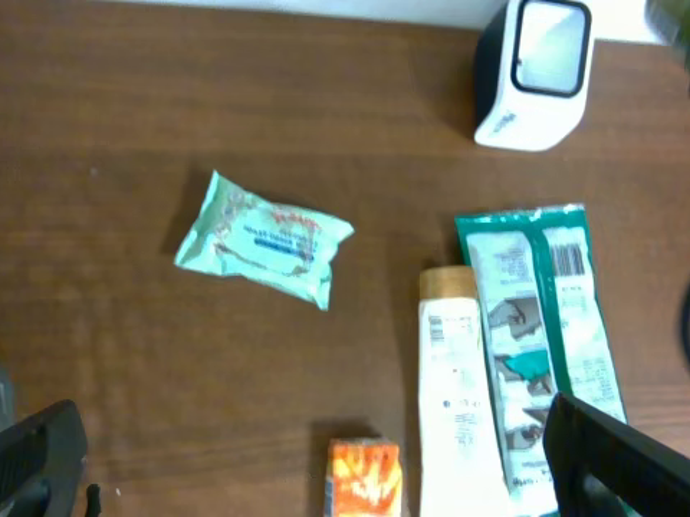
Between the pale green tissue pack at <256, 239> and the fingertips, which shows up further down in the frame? The fingertips are further down in the frame.
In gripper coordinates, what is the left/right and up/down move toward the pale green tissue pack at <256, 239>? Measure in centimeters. Move 4.9 centimetres to the left and 7.5 centimetres down.
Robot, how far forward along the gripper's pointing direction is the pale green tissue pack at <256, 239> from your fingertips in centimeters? It's 26.6 centimetres.
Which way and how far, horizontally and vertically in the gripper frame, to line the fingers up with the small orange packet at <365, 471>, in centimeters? The sideways and vertical offset from the gripper's axis to the small orange packet at <365, 471> is 3.7 centimetres to the right and 23.3 centimetres down.
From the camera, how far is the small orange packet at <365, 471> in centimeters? About 35.8 centimetres.
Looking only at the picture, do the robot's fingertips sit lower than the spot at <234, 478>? No.
